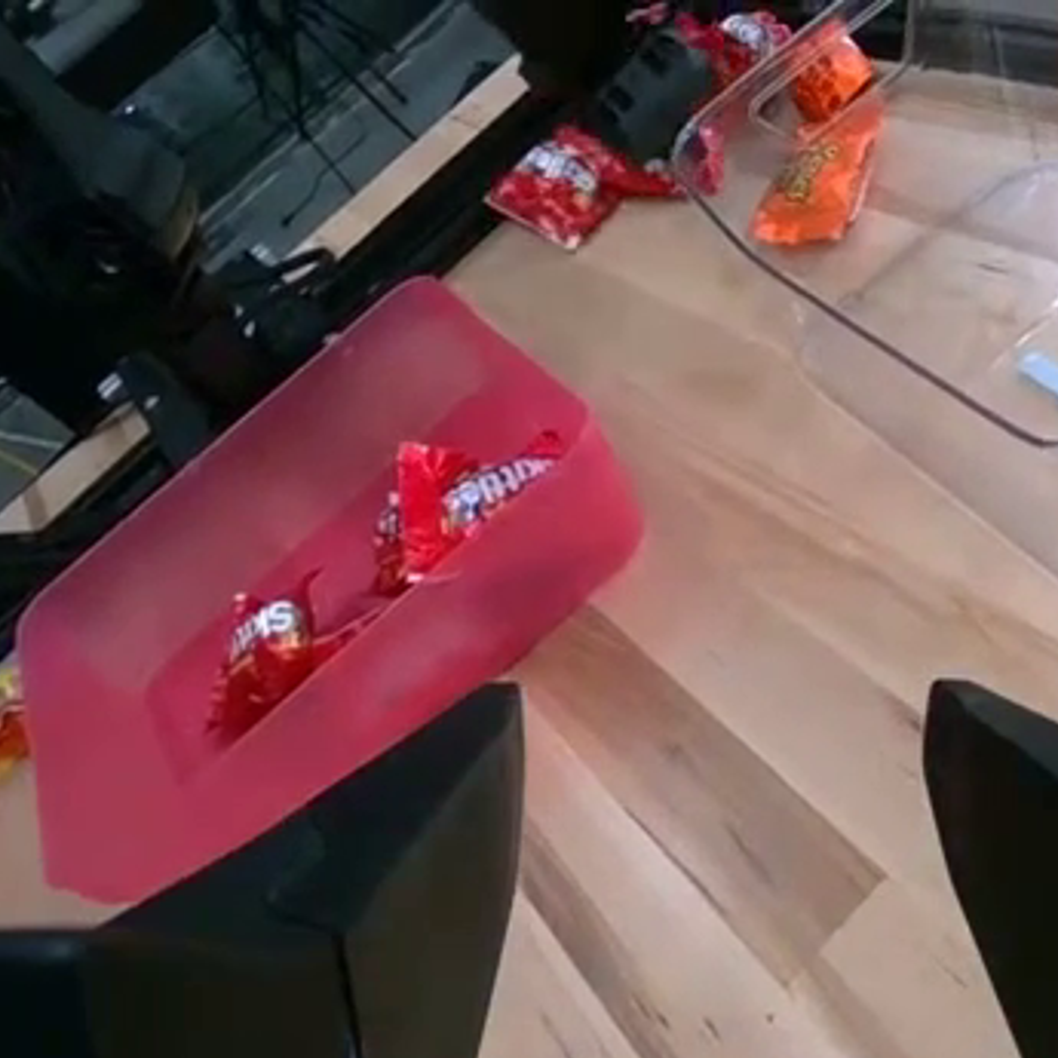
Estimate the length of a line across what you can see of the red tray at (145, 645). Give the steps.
Actual size ≈ 25.3 cm
Opposite edges: (41, 826), (561, 386)
Apparent size = √((561 - 41)² + (826 - 386)²) = 681 px
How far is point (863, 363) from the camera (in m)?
0.411
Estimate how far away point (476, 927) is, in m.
0.084
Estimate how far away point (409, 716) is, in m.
0.382
